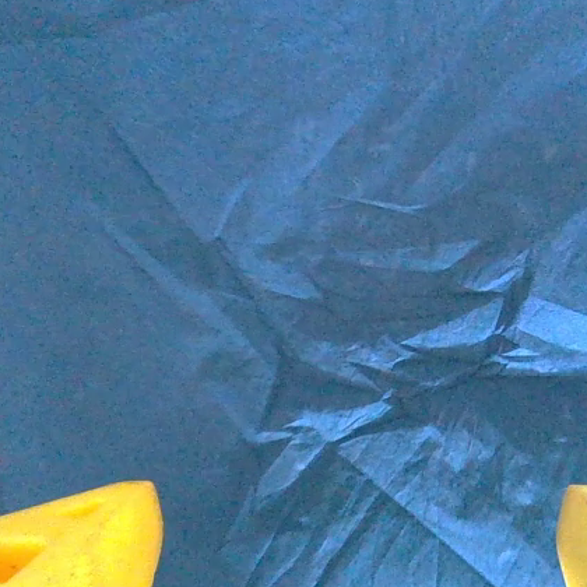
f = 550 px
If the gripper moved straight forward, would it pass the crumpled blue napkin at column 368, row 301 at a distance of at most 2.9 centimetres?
yes
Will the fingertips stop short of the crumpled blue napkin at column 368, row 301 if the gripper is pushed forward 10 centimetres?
no
